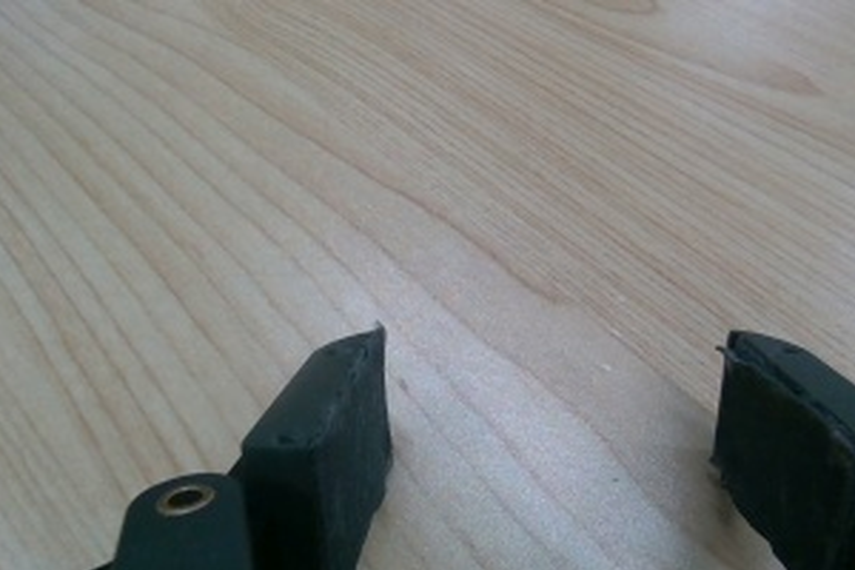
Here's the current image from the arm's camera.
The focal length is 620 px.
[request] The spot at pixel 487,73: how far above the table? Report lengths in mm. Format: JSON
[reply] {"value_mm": 0}
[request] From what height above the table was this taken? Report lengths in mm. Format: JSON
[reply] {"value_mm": 103}
